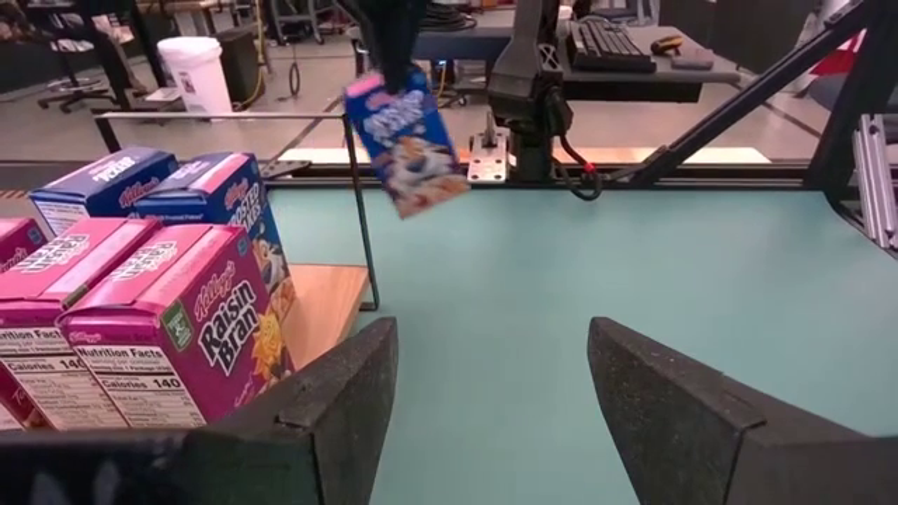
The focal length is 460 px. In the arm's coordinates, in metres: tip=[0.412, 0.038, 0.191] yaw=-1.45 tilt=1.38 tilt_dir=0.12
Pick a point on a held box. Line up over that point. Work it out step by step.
Held box: pixel (404, 138)
Where the gripper would land: below the picture
Offset right in the picture ≈ -0.052 m
Offset up in the picture ≈ 0.293 m
Picture right, in the arm's axes = (cos(yaw), sin(yaw)) = (cos(-1.45), sin(-1.45)) = (0.121, -0.993)
Picture up, in the arm's axes = (-sin(yaw), cos(yaw)) = (0.993, 0.121)
Move = offset right × picture right + offset up × picture up = -0.052 × (0.121, -0.993) + 0.293 × (0.993, 0.121) = (0.285, 0.087) m
Target = tip + move = (0.412, 0.038) + (0.285, 0.087) = (0.697, 0.125) m
Distance to move = √(0.285² + 0.087²) = 0.298 m
Lined up before the move (within 0.02 m)? 0.298 ≥ 0.02, so no
